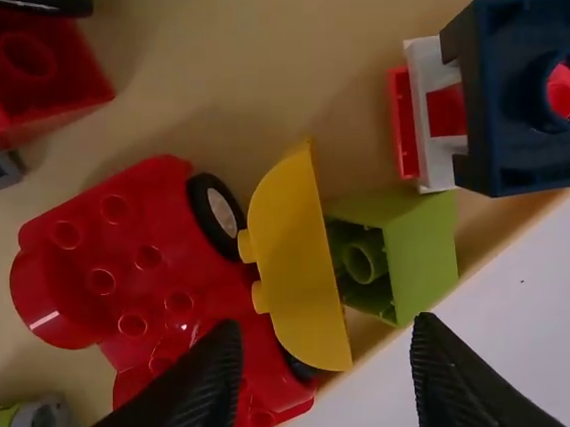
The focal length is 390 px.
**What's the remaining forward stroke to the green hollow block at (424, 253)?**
Estimated 2.4 centimetres.

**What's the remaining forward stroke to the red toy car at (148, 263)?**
Estimated 2.0 centimetres.

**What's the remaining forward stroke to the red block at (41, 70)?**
Estimated 4.0 centimetres.

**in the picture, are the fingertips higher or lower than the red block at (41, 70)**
In the picture, the fingertips appear lower than the red block at (41, 70).

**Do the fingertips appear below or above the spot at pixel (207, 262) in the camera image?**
In the camera image, the fingertips are below the spot at pixel (207, 262).

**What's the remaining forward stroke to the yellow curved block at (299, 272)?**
Estimated 1.5 centimetres.

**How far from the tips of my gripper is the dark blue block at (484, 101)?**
Estimated at 6.4 centimetres.

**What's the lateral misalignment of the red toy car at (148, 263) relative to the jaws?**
Approximately 5.0 centimetres left.

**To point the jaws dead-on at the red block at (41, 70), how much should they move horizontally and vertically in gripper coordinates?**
It's 7.8 centimetres left and 5.6 centimetres up.

